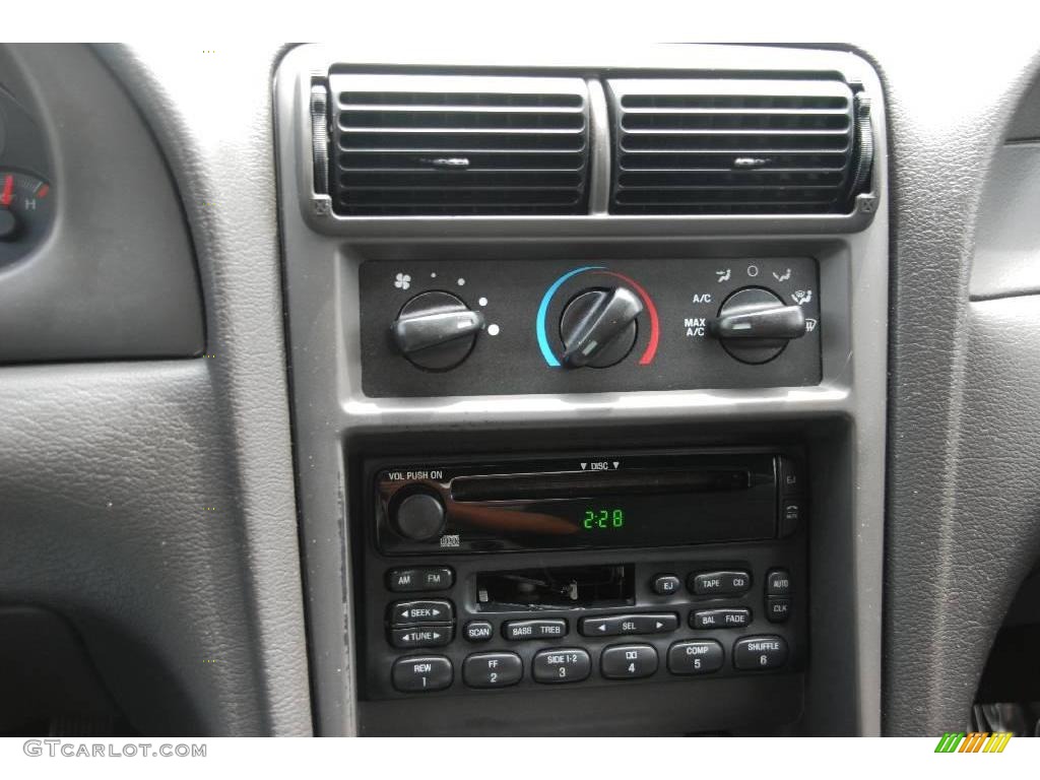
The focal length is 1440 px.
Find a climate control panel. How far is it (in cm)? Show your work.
Position in the image: (587, 326)
Endpoints: (362, 329), (821, 322)
Span in the image = √((821 − 362)² + (329 − 322)²) = 459 px
Physical span ≈ 19.0 cm
Distance = focal length × physical span ÷ span in the image = 1440 × 19.0 ÷ 459 = 59.6 cm
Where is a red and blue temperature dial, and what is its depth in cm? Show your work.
Position in the image: (592, 343)
Endpoints: (536, 316), (656, 307)
Span in the image = √((656 − 536)² + (316 − 307)²) = 120 px
Physical span ≈ 5.0 cm
Distance = focal length × physical span ÷ span in the image = 1440 × 5.0 ÷ 120 = 60.0 cm
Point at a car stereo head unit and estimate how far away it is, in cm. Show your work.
Position in the image: (585, 503)
Endpoints: (379, 512), (793, 500)
Span in the image = √((793 − 379)² + (512 − 500)²) = 414 px
Physical span ≈ 17.9 cm
Distance = focal length × physical span ÷ span in the image = 1440 × 17.9 ÷ 414 = 62.3 cm
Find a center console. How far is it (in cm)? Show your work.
Position in the image: (588, 389)
Endpoints: (551, 61), (624, 732)
Span in the image = √((624 − 551)² + (732 − 61)²) = 675 px
Physical span ≈ 28.3 cm
Distance = focal length × physical span ÷ span in the image = 1440 × 28.3 ÷ 675 = 60.4 cm
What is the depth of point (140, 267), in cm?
56.5
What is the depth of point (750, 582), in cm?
63.7
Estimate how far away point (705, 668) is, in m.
0.629
